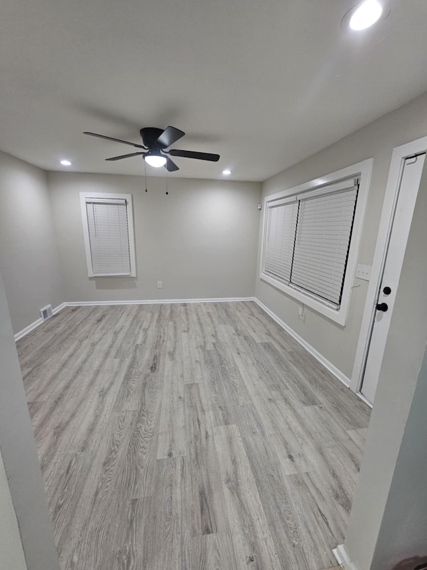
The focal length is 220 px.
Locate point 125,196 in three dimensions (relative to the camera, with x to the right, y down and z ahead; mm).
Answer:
(-1583, -1577, 3963)

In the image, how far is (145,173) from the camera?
149 inches

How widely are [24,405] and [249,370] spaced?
2064mm

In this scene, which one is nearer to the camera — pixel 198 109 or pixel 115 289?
pixel 198 109

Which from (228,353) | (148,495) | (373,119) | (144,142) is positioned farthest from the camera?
(228,353)

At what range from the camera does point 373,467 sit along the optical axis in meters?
0.87

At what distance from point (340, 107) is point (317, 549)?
8.86ft

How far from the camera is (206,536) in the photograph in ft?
3.57

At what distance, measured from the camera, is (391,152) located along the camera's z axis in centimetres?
172

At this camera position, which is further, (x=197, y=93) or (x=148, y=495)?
(x=197, y=93)

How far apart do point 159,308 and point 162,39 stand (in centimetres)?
366

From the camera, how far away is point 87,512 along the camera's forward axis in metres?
1.17

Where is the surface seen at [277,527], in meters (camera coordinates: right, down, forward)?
(0.33, 1.24, 1.13)

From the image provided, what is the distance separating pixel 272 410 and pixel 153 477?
1.02 meters

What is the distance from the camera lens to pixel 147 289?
14.6ft

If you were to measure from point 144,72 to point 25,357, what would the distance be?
3053mm

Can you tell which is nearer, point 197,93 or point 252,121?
point 197,93

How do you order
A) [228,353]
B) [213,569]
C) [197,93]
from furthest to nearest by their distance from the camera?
[228,353] > [197,93] > [213,569]

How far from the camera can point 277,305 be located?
146 inches

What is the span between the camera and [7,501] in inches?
22.1

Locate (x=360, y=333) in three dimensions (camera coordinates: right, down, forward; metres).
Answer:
(1.36, 0.44, 2.04)

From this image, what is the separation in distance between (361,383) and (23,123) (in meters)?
3.91

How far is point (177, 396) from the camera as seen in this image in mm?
2014
